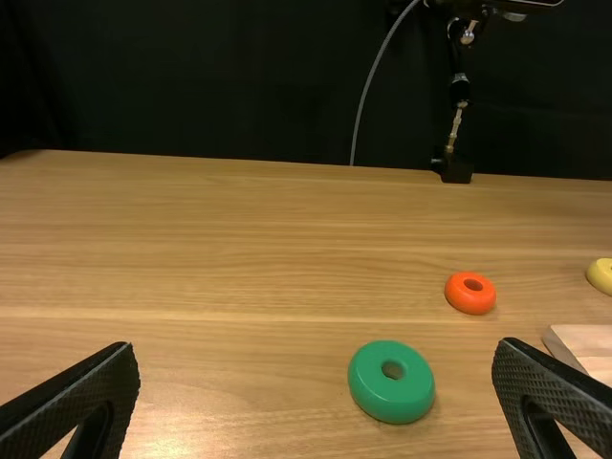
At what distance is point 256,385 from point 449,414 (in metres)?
0.129

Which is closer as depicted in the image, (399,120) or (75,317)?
(75,317)

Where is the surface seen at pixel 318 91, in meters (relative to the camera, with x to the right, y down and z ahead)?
(0.017, -0.239, 0.656)

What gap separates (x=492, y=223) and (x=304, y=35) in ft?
1.360

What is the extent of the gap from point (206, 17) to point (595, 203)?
0.672 m

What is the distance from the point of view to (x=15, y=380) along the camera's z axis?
0.241 m

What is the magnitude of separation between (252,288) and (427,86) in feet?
1.677

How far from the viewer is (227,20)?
23.33 inches

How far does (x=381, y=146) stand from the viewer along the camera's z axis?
70.9cm

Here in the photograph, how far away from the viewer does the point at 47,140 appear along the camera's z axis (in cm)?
64.2

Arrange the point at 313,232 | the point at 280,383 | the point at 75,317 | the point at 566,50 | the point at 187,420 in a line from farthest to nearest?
1. the point at 566,50
2. the point at 313,232
3. the point at 75,317
4. the point at 280,383
5. the point at 187,420

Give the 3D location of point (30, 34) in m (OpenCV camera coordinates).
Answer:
(-0.443, -0.306, 0.588)

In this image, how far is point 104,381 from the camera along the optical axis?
0.227 ft

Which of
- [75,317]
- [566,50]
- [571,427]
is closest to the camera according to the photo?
[571,427]

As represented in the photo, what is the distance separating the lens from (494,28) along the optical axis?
0.615m

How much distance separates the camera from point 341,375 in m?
0.265

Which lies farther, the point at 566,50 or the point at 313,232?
the point at 566,50

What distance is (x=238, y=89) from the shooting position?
648 millimetres

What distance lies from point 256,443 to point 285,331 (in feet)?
0.299

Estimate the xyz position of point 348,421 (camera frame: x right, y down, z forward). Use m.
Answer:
(0.025, 0.122, 0.235)

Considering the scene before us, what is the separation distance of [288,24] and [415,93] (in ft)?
0.812

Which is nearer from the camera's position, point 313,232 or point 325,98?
point 313,232

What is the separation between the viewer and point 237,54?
0.619 m
